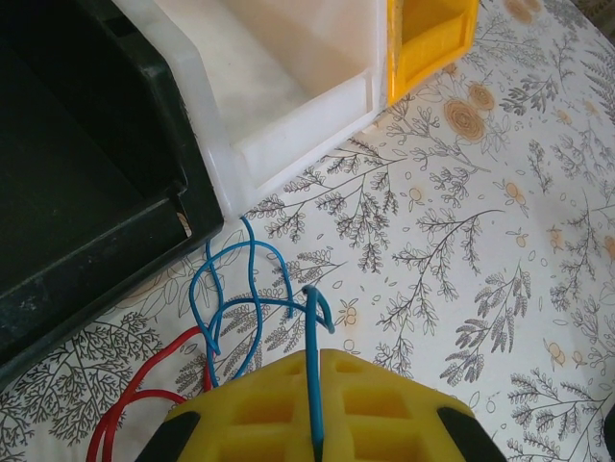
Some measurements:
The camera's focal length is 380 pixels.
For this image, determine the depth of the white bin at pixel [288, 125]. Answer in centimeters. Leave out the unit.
16.4
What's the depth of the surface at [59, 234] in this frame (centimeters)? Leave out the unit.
15.2
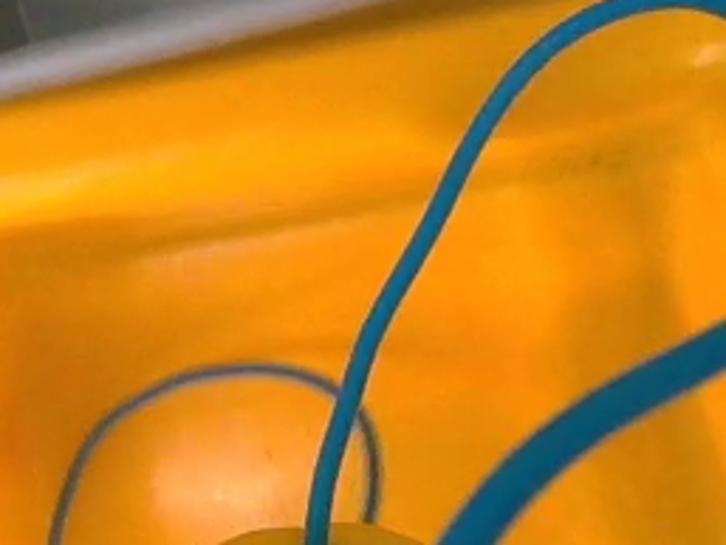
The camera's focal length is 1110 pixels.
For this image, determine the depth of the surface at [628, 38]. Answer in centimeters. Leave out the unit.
9.4
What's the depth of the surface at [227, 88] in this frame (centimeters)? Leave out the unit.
9.3
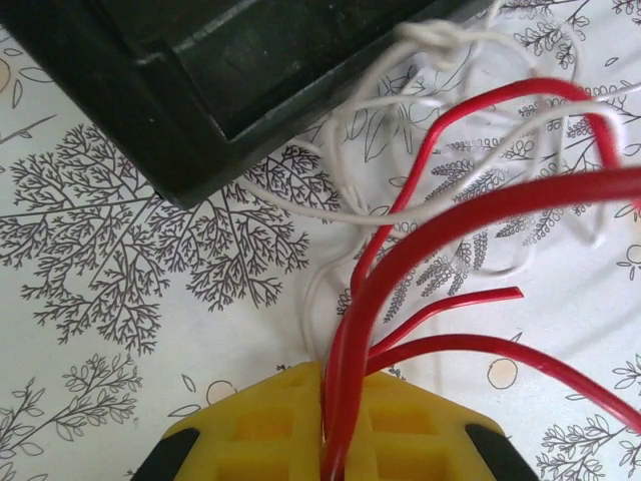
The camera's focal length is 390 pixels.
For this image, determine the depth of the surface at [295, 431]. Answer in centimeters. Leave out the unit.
6.3
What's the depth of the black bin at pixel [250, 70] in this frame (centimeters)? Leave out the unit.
6.9
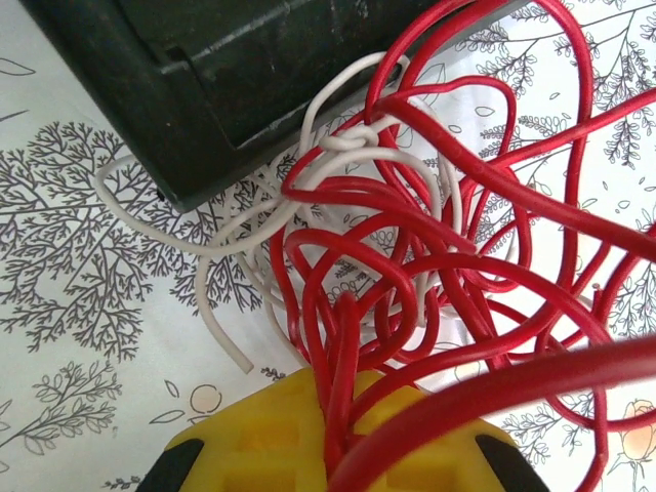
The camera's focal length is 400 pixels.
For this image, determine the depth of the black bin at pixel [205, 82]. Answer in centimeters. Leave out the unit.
7.0
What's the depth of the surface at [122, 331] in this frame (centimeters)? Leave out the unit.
9.7
